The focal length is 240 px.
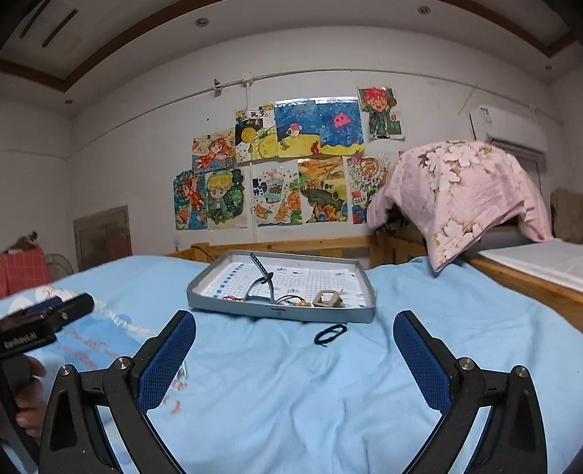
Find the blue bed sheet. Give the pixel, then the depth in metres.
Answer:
(290, 408), 0.182 metres

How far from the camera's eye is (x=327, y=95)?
48.39 inches

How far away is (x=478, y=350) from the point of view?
16.6cm

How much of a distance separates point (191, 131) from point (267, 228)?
2.741ft

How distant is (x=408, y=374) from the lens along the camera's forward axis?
0.19m

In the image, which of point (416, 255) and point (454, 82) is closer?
point (416, 255)

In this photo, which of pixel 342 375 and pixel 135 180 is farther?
pixel 135 180

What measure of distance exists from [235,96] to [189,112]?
1.113ft

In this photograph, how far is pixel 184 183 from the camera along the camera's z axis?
138.5 cm

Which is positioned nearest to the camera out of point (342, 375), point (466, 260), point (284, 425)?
point (284, 425)

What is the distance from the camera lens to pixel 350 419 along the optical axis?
6.31 inches

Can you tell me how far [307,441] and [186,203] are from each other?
1.48 metres

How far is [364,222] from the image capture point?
1.27 m

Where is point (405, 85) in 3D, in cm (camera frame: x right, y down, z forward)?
(72.6, -97.9, 115.4)

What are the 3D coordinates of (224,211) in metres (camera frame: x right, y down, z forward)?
(-0.396, -0.151, 1.364)

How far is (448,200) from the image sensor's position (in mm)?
464

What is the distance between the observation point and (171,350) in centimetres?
7.5

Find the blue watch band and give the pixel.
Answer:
(260, 280)

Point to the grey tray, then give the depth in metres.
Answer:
[279,313], 0.383 metres

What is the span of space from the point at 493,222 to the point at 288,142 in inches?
43.98
